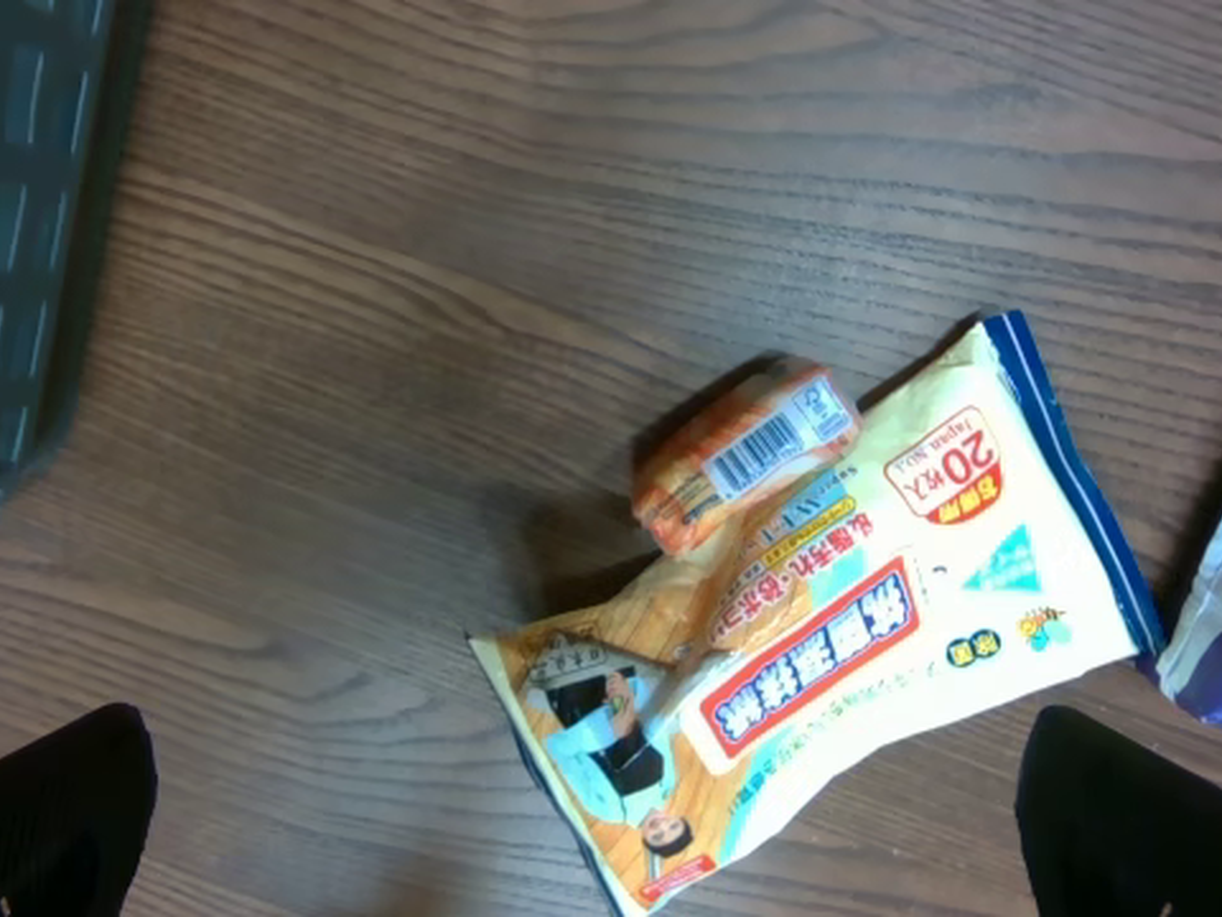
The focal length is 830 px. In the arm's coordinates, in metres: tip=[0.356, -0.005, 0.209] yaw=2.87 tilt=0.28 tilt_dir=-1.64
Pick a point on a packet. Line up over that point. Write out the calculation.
Packet: pixel (910, 584)
Spot straight below the gripper: (603, 449)
Gap right in the picture ≈ 0.106 m
Gap up in the picture ≈ -0.039 m
Picture right, in the arm's axes = (cos(yaw), sin(yaw)) = (cos(2.87), sin(2.87)) = (-0.963, 0.268)
Picture up, in the arm's axes = (-sin(yaw), cos(yaw)) = (-0.268, -0.963)
Move = gap right · picture right + gap up · picture up = 0.106 · (-0.963, 0.268) + (-0.039) · (-0.268, -0.963) = (-0.092, 0.066) m
Goal = tip + move = (0.356, -0.005) + (-0.092, 0.066) = (0.264, 0.061) m
Distance to move = √((-0.092)² + 0.066²) = 0.113 m
Lined up before moving (within 0.02 m)? 0.113 ≥ 0.02, so no
